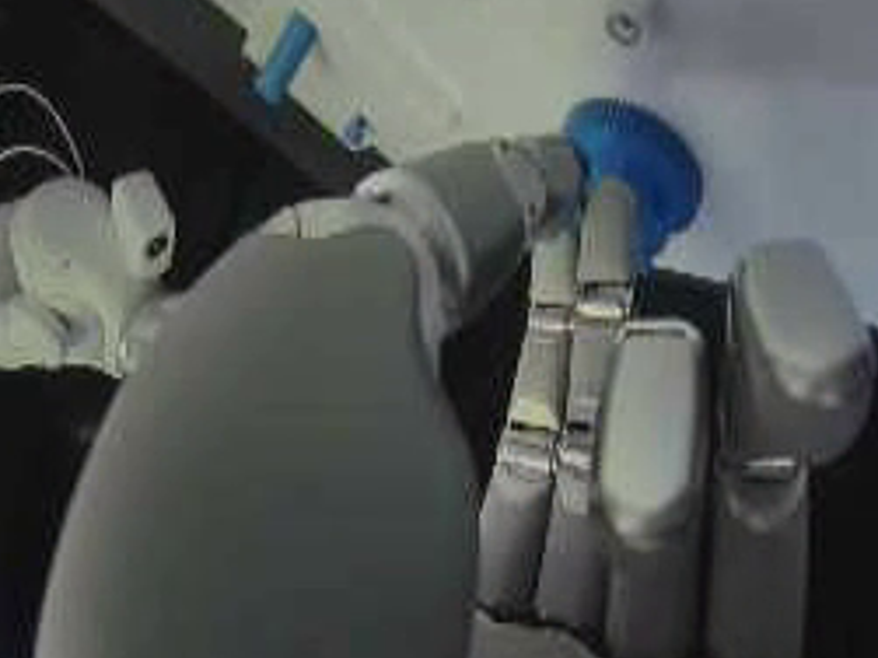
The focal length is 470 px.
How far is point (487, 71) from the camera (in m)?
0.181
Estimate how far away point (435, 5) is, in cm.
15.9
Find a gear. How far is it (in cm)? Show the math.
Position in the image: (631, 166)
Edges: (605, 98), (678, 233)
Size in pixels = sqrt((678 - 605)**2 + (233 - 98)**2) = 153 px
True size ~ 5.5 cm
Distance = focal length * true size / size in pixels = 470 * 5.5 / 153 = 16.9 cm
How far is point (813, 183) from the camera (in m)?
0.119
